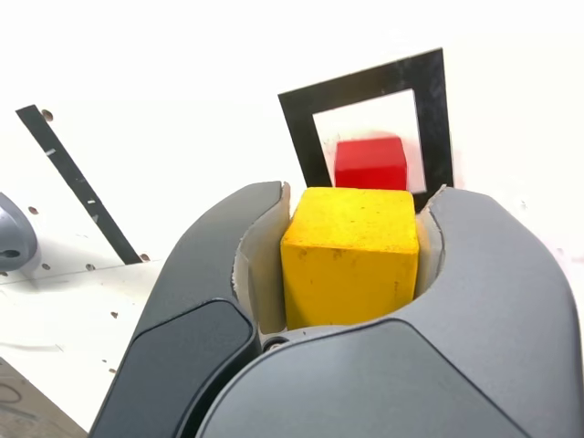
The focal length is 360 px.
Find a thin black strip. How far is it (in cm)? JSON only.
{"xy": [29, 114], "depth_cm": 25.7}
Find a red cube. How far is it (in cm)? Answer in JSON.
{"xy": [371, 163], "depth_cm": 19.9}
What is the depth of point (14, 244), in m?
0.318
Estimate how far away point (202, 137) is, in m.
0.246
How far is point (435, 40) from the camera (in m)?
0.192
